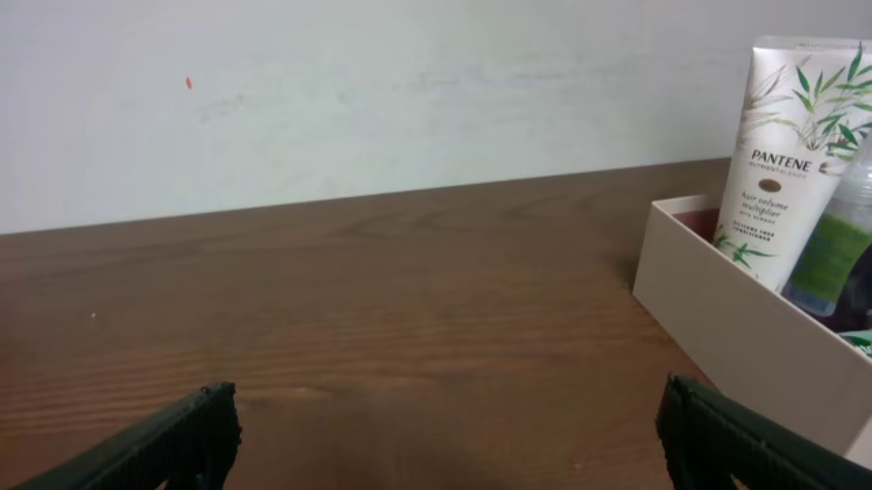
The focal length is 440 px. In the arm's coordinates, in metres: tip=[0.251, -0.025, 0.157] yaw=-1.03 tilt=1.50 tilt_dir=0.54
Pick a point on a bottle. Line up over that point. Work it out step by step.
Bottle: at (831, 272)
Spot straight below the gripper: below the picture
Error right in the picture ≈ 0.280 m
Error up in the picture ≈ 0.198 m
Picture right, in the arm's axes = (cos(yaw), sin(yaw)) = (cos(-1.03), sin(-1.03)) = (0.515, -0.857)
Picture up, in the arm's axes = (-sin(yaw), cos(yaw)) = (0.857, 0.515)
Move = error right × picture right + error up × picture up = 0.280 × (0.515, -0.857) + 0.198 × (0.857, 0.515) = (0.314, -0.138) m
New position = tip + move = (0.251, -0.025) + (0.314, -0.138) = (0.565, -0.163) m
Distance to move = √(0.314² + (-0.138)²) = 0.343 m
Already lined up (within 0.02 m)? 0.343 ≥ 0.02, so no
